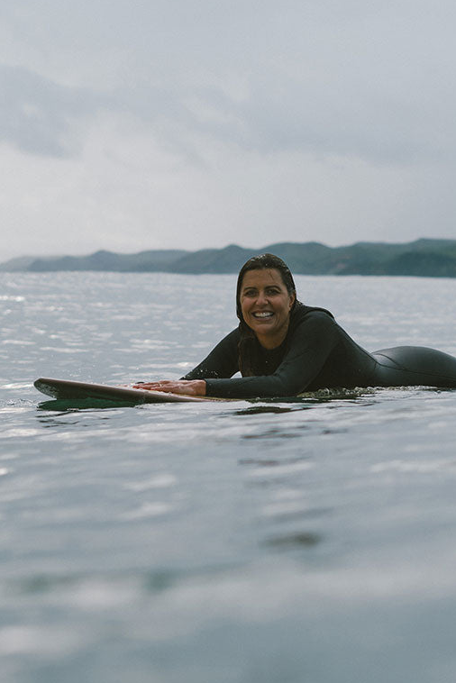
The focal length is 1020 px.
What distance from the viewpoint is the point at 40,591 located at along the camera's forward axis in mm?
4226

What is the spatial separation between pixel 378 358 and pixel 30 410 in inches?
164

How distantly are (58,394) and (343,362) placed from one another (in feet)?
10.4

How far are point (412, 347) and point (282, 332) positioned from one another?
2.19 m

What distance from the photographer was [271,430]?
877 cm

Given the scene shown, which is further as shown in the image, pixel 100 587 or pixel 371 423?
pixel 371 423

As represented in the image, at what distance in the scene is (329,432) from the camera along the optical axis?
853cm

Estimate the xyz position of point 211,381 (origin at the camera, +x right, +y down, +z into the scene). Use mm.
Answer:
(-174, 424, 10955)

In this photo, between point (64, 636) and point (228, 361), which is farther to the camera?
point (228, 361)

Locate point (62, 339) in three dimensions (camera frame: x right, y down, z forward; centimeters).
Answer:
(-425, -7, 2654)

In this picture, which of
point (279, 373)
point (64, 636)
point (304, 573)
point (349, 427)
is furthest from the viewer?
point (279, 373)

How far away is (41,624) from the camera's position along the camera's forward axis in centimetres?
380

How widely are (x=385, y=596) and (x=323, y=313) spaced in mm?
7101

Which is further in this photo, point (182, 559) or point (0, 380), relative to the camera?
point (0, 380)

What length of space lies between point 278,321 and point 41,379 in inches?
107

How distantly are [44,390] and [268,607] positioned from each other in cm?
786

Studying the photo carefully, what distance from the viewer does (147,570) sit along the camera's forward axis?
4445 millimetres

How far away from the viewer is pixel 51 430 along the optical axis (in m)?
9.27

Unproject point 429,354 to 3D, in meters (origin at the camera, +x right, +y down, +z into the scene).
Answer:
(2.45, 0.16, 12.38)

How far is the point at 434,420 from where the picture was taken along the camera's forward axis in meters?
9.27

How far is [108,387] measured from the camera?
10.8 m

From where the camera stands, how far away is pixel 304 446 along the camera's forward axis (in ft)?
25.6

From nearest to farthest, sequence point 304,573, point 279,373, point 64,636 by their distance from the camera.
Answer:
point 64,636, point 304,573, point 279,373
